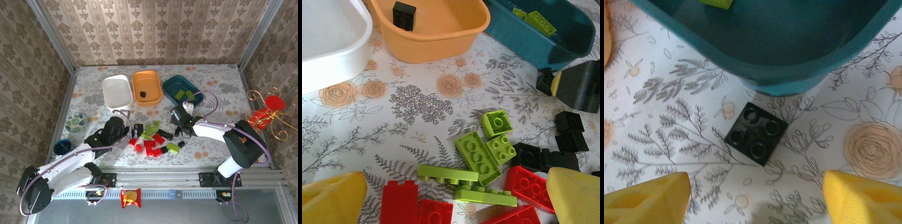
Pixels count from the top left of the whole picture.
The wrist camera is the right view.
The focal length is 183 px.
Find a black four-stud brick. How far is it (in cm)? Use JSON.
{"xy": [755, 134], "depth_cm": 11.6}
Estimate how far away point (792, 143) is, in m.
0.131
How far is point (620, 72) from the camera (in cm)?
16.9
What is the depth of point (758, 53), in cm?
14.7
